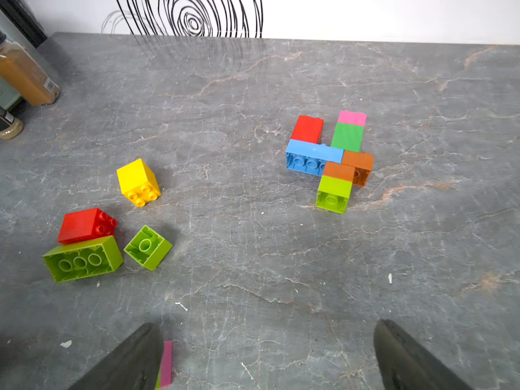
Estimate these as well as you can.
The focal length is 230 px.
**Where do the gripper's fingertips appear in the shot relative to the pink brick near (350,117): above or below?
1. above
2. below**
2

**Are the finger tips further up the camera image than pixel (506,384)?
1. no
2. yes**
2

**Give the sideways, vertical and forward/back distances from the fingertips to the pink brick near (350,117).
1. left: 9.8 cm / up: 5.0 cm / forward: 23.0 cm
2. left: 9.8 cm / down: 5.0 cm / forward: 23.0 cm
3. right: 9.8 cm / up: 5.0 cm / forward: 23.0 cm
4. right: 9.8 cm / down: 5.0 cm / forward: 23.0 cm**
3

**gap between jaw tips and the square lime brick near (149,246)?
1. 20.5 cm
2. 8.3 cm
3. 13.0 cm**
1

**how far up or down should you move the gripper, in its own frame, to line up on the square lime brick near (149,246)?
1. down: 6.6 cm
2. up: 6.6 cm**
1

